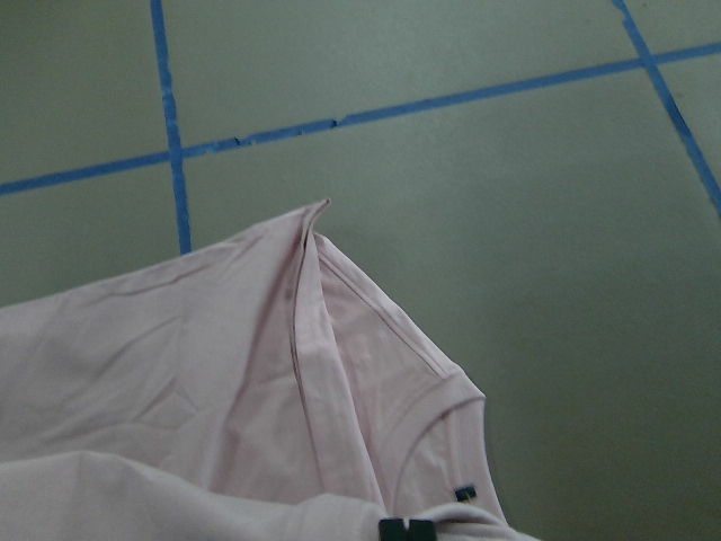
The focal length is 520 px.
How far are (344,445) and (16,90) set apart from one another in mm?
392

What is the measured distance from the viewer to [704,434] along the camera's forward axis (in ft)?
1.078

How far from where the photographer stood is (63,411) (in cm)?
33.5

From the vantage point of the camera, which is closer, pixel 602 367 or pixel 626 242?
pixel 602 367

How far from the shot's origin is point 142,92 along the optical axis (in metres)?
0.427

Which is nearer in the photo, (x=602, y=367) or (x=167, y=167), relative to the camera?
(x=602, y=367)

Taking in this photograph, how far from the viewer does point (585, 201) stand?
38.6cm

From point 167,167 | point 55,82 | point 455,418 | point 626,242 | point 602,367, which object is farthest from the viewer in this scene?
point 55,82

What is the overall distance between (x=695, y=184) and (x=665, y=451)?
0.650 feet

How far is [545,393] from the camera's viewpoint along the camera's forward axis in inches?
13.35

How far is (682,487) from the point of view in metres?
0.318

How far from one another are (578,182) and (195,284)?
290 mm

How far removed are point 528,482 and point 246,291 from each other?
0.220m

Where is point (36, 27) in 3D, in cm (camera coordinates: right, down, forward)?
(-28.5, -21.1, 45.3)

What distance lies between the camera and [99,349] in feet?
1.133

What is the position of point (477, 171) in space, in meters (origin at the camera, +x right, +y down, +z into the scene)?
(0.087, -0.074, 0.396)

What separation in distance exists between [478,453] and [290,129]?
0.898 feet

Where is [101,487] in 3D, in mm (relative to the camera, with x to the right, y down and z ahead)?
(-146, 123, 293)

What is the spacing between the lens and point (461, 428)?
320mm

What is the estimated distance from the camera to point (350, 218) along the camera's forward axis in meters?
0.383

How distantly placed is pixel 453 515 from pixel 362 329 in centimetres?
17.7

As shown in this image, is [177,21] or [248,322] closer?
[248,322]

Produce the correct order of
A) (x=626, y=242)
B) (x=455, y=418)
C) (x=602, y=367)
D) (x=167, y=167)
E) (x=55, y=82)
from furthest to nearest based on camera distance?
(x=55, y=82) → (x=167, y=167) → (x=626, y=242) → (x=602, y=367) → (x=455, y=418)
